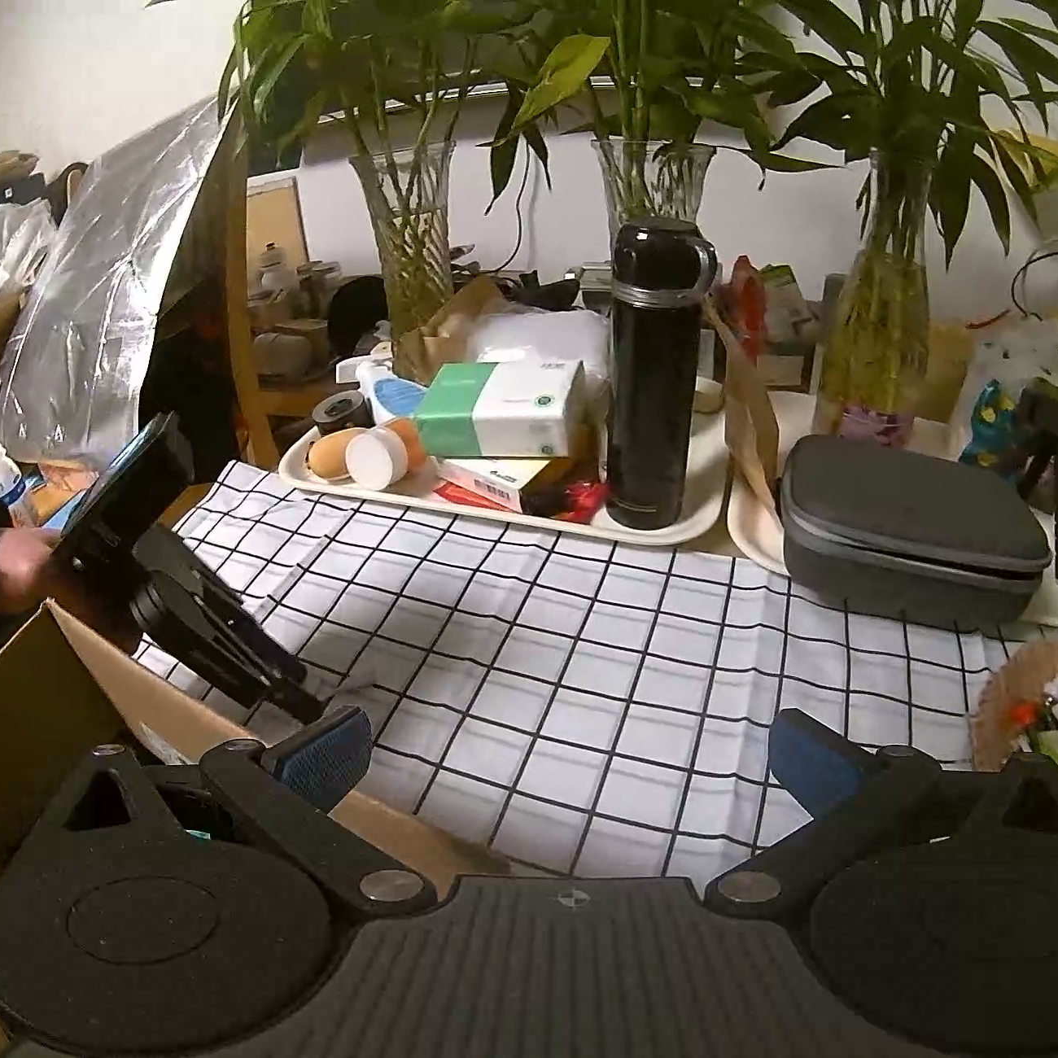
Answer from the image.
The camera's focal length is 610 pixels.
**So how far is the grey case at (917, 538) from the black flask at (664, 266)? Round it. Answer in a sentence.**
The distance from the grey case at (917, 538) to the black flask at (664, 266) is 24cm.

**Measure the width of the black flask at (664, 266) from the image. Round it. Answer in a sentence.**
From the image, the width of the black flask at (664, 266) is estimated at 6cm.

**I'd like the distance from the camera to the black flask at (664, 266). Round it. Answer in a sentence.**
Looking through the camera, the black flask at (664, 266) is about 35cm away.

